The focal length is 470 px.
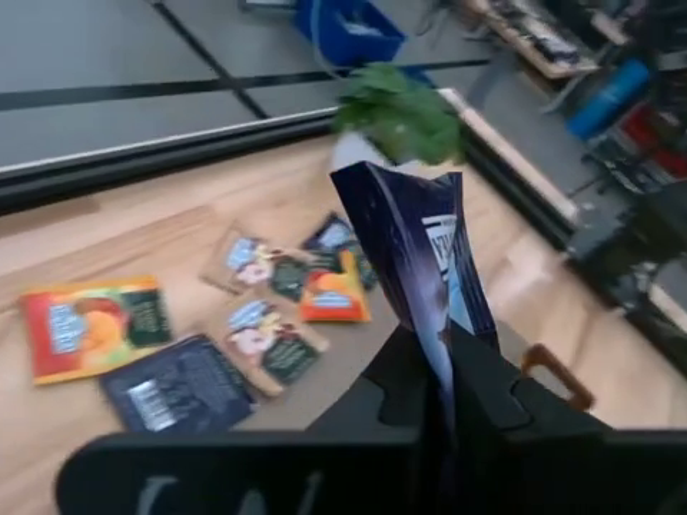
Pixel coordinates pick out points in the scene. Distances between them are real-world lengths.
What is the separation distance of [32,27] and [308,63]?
1219 mm

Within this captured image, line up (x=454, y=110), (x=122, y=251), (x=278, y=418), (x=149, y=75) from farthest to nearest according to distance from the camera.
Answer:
(x=149, y=75) > (x=454, y=110) > (x=122, y=251) > (x=278, y=418)

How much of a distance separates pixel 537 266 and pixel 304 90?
1957mm

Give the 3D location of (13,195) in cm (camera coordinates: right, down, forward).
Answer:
(-21.3, -4.0, 32.0)

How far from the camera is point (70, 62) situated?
1689mm

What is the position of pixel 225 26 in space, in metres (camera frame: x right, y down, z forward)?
(-0.573, -1.135, 2.336)

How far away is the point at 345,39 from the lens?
8.119 feet

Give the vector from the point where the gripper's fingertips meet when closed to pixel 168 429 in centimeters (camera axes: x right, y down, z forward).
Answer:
(-12.3, 8.1, 17.2)

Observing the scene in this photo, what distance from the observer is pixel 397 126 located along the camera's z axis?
41.8 centimetres

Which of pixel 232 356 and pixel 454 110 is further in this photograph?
pixel 454 110

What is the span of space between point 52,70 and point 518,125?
9.272ft

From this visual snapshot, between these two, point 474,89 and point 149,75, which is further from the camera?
point 474,89

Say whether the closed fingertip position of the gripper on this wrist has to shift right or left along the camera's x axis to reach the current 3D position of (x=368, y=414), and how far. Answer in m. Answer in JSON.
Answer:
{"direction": "left", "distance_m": 0.017}

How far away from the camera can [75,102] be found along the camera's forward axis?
1.580m

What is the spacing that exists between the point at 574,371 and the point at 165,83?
1.828 meters

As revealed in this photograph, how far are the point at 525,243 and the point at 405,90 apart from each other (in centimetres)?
30.9

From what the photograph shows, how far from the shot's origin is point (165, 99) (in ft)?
5.884

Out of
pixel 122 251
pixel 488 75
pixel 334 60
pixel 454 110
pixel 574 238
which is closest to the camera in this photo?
pixel 122 251

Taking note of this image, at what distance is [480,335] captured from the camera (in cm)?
11.7

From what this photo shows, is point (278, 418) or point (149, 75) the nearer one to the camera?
point (278, 418)

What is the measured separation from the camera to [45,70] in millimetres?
1608

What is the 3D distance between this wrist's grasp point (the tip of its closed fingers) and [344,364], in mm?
269

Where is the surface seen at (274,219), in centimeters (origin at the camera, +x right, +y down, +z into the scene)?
(-6.2, -3.5, 43.4)

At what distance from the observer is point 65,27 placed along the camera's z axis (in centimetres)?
178.5

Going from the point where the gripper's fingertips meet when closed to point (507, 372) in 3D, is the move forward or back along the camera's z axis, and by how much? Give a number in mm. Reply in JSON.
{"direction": "back", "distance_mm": 33}

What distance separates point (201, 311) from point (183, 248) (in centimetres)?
5.8

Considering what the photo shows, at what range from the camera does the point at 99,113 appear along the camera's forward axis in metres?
1.595
